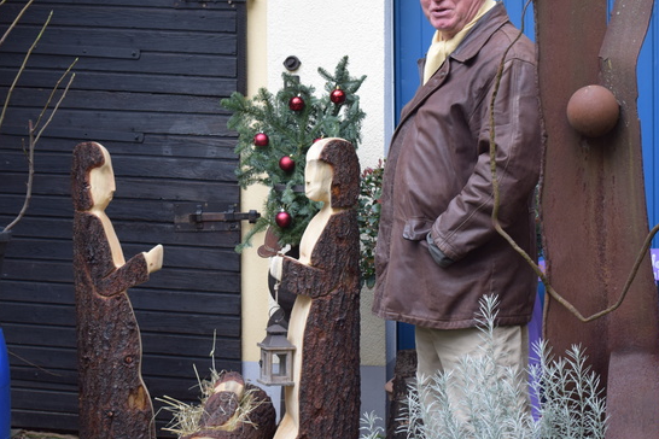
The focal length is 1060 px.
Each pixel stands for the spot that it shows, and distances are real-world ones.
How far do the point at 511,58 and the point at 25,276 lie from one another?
3.49 metres

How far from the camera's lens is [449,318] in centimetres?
373

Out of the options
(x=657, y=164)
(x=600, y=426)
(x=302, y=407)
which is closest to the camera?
(x=600, y=426)

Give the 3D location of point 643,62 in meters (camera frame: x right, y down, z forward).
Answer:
(1.67, -0.84, 5.58)

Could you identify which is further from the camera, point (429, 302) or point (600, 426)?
point (429, 302)

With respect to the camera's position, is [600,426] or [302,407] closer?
[600,426]

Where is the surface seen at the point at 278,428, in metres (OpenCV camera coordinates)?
(-0.23, 0.95, 4.88)

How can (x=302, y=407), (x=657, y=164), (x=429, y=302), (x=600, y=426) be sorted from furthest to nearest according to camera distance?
(x=657, y=164) > (x=302, y=407) > (x=429, y=302) > (x=600, y=426)

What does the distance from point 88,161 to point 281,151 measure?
0.92 m

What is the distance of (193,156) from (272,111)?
0.82 metres

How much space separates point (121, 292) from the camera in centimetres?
499

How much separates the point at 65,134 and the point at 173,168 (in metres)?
0.65

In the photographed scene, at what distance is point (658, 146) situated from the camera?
18.3ft

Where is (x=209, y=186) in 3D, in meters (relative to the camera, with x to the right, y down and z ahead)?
(-0.66, -0.18, 5.83)

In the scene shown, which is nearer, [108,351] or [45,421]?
[108,351]

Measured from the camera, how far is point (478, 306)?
12.1 feet

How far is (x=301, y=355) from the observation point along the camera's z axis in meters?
4.68

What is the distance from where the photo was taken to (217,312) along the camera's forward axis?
5.87 metres

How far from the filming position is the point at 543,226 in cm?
310

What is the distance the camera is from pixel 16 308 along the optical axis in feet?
19.9

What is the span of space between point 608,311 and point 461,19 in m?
1.44

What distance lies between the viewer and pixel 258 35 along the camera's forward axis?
5.80 metres

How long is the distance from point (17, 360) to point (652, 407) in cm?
412
